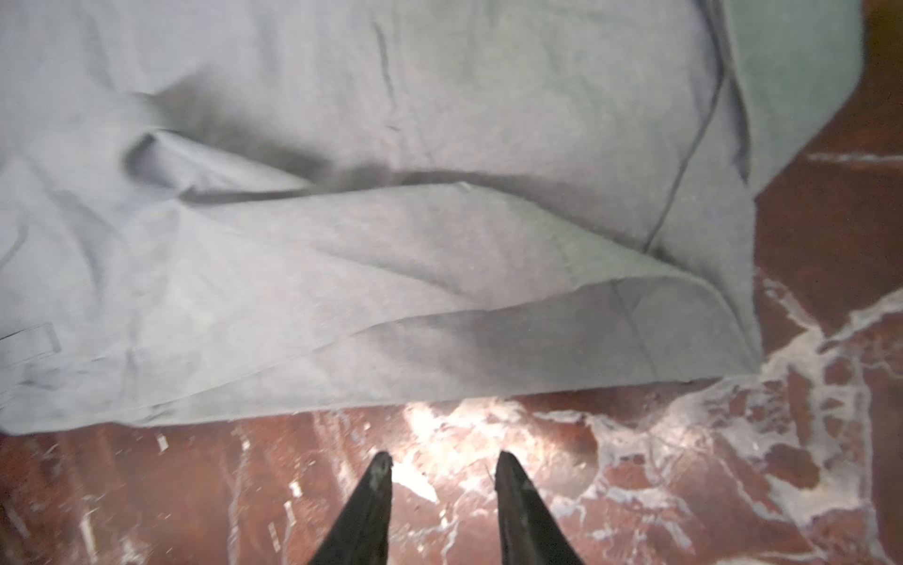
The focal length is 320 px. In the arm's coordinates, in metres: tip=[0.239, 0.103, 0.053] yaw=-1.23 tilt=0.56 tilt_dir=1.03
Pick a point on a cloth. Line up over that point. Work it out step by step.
Cloth: pixel (387, 203)
Where the gripper would land: (476, 404)
Error right in the image ≈ -0.029 m
Error up in the image ≈ 0.078 m
Image right, in the arm's axes = (cos(yaw), sin(yaw)) = (cos(-1.23), sin(-1.23)) = (0.334, -0.942)
Image up, in the arm's axes = (-sin(yaw), cos(yaw)) = (0.942, 0.334)
Move = error right · image right + error up · image up = -0.029 · (0.334, -0.942) + 0.078 · (0.942, 0.334) = (0.064, 0.053) m
Goal = tip + move = (0.239, 0.103) + (0.064, 0.053) = (0.303, 0.156) m
Length of the move = √(0.064² + 0.053²) = 0.083 m
Lined up to begin with (within 0.02 m)? 0.083 ≥ 0.02, so no
